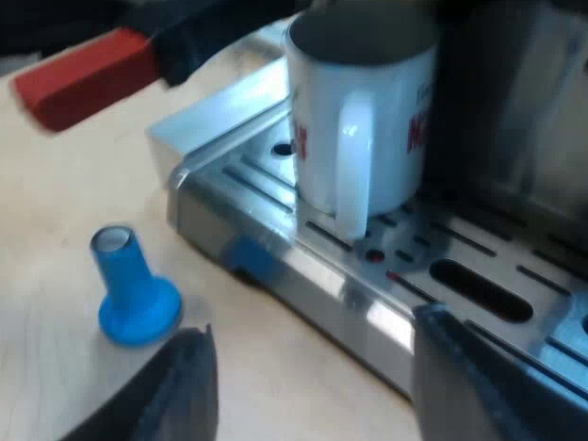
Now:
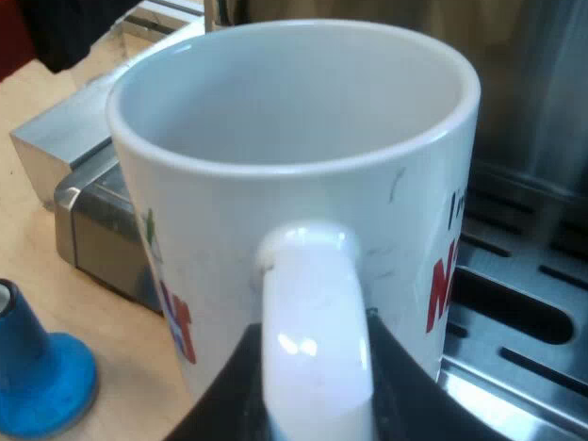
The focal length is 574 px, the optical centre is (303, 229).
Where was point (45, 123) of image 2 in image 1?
[171, 125]
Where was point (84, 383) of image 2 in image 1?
[171, 313]
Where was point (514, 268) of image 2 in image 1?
[499, 266]
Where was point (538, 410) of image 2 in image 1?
hidden
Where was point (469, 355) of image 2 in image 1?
hidden
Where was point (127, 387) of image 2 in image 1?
[201, 322]
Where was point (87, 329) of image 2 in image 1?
[179, 278]
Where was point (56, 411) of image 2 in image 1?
[149, 327]
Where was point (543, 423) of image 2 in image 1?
hidden
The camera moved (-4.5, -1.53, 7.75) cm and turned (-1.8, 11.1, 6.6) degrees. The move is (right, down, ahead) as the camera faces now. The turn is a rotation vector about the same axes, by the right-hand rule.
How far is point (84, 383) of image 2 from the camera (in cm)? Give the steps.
Same point in image 1: (171, 313)
Lens distortion: small
Corrected for the turn = (171, 313) rotated by (1.8, -11.1, -6.6) degrees = (59, 322)
Parallax in y = 322 - 383 = -61 px
Pixels from centre = 322 - 229 = 93 px
Depth = (focal length · move down - pixels from centre · move ahead) / parallax = (574 · (-1.53) - 93 · 7.75) / (-61) = (-878.22 - 720.75) / (-61) = -1598.97 / (-61) = 26.2 cm
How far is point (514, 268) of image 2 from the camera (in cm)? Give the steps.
Same point in image 1: (499, 266)
Lens distortion: small
Corrected for the turn = (499, 266) rotated by (1.8, -11.1, -6.6) degrees = (383, 231)
Parallax in x = 383 - 514 = -131 px
Pixels from centre = 383 - 303 = 80 px
Depth = (focal length · move right - pixels from centre · move ahead) / parallax = (574 · (-4.5) - 80 · 7.75) / (-131) = (-2583 - 620) / (-131) = -3203 / (-131) = 24.5 cm
